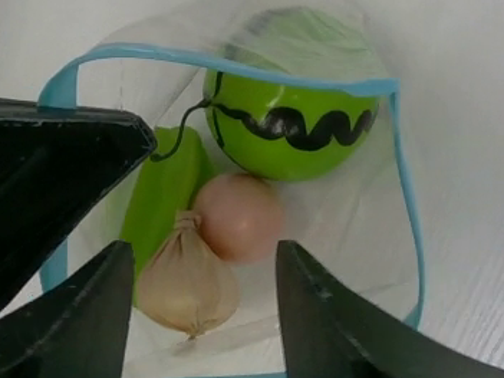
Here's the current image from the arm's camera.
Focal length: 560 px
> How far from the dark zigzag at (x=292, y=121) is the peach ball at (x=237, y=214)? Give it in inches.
roughly 2.0in
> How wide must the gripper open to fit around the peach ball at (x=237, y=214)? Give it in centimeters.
roughly 4.1cm
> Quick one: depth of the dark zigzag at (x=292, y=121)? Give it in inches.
roughly 9.5in
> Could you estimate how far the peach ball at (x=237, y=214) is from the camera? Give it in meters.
roughly 0.258m
